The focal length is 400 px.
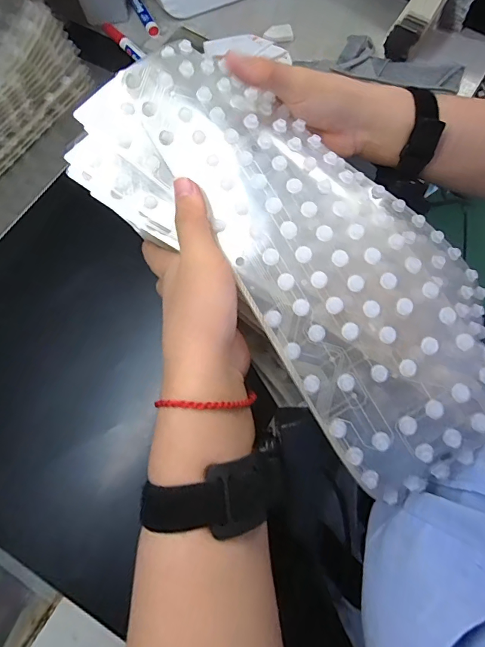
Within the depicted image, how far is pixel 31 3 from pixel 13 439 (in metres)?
0.412

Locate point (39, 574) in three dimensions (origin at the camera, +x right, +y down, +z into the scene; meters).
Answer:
(-0.145, 0.176, 0.359)

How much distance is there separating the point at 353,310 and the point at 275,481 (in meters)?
0.113

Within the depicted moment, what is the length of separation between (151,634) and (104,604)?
144mm

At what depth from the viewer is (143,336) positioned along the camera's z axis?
1.292 ft

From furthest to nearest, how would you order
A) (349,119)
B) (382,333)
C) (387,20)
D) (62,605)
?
(387,20), (62,605), (349,119), (382,333)

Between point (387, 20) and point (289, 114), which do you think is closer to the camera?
point (289, 114)

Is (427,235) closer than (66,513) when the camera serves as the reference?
Yes

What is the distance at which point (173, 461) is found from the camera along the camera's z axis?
23.9 cm

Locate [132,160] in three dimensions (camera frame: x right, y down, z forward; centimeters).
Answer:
(-7.4, -11.7, 27.1)

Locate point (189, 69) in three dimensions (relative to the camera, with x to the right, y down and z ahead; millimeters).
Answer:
(-37, -186, 264)

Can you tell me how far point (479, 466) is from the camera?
0.250 meters

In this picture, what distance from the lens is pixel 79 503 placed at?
0.368 meters

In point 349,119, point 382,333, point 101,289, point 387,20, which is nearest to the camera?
point 382,333

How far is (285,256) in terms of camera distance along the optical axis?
0.254 m

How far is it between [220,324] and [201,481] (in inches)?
3.24

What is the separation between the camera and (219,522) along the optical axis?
236 millimetres

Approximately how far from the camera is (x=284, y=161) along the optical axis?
252mm

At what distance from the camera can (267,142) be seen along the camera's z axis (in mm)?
255

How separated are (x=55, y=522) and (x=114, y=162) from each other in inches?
11.07

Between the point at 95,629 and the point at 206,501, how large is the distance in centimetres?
18.3

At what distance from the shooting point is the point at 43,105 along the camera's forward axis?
441 millimetres

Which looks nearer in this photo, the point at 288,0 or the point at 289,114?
the point at 289,114
